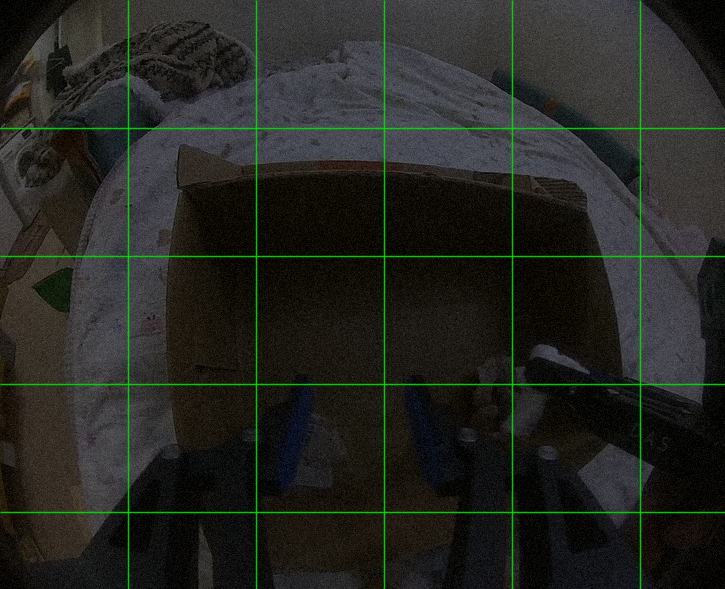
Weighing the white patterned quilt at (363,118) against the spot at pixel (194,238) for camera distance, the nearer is the spot at pixel (194,238).
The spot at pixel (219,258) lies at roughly 6.3 inches from the camera.
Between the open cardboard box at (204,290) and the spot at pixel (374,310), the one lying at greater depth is the spot at pixel (374,310).
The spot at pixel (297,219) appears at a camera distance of 5.8 inches.
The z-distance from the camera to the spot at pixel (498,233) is 7.7 inches.
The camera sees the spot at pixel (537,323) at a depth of 9.2 inches.
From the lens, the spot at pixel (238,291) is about 7.7 inches away.
